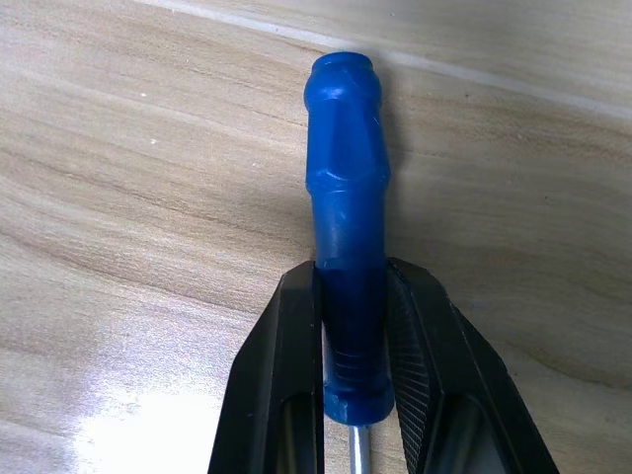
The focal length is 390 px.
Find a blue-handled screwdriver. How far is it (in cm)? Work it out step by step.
Position in the image: (347, 197)
Endpoints: (345, 52), (353, 424)
Size in the image = √((353 - 345)² + (424 - 52)²) = 372 px
True size ≈ 8.8 cm
Distance = focal length · true size / size in the image = 390 · 8.8 / 372 = 9.2 cm
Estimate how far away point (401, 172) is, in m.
0.108
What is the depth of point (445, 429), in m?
0.061
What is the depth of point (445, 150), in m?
0.109
